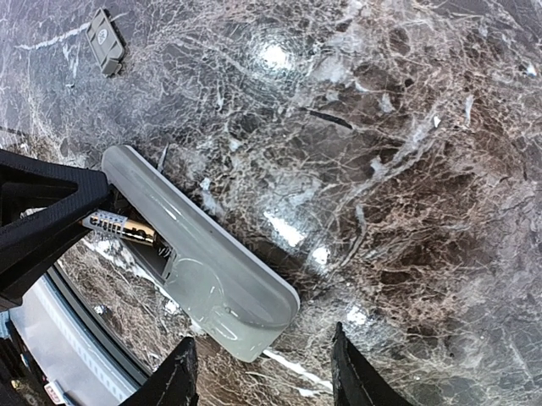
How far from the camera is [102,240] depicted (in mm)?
190

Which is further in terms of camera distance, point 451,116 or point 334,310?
point 334,310

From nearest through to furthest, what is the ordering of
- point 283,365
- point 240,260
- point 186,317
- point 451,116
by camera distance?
1. point 451,116
2. point 240,260
3. point 283,365
4. point 186,317

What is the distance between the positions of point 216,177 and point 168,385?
0.299 feet

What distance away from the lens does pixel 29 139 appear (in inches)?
9.29

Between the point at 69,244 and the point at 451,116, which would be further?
the point at 69,244

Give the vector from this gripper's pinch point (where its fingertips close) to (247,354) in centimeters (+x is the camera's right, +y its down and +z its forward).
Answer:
(-0.7, 1.8, 2.8)

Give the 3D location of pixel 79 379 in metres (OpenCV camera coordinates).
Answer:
(-0.272, 0.260, 0.315)

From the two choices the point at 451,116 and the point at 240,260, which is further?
the point at 240,260

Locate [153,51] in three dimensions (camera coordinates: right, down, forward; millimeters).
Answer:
(-60, -83, 136)

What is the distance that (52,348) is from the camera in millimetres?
349

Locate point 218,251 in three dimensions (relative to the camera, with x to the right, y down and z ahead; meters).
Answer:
(-0.018, 0.020, 0.118)

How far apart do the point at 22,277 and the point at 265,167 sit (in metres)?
0.130

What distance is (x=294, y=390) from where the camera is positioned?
0.137 m

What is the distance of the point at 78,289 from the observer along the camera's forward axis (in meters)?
0.232

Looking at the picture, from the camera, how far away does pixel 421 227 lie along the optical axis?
0.314 feet

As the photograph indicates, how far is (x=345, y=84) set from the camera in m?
0.098

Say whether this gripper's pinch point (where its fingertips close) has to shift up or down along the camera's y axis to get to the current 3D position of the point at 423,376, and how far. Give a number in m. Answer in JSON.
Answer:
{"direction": "down", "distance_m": 0.028}

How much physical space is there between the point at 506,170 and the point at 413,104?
0.137 feet

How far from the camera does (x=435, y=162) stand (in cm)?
8.9

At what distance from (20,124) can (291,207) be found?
0.333 meters

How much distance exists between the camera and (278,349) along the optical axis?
136mm

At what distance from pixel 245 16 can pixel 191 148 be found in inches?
2.63

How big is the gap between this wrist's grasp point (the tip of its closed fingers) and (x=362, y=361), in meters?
0.036

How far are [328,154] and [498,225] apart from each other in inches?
2.80

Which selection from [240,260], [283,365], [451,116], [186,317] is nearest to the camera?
[451,116]

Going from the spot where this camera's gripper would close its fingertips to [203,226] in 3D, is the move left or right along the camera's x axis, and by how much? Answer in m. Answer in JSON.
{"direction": "left", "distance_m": 0.026}
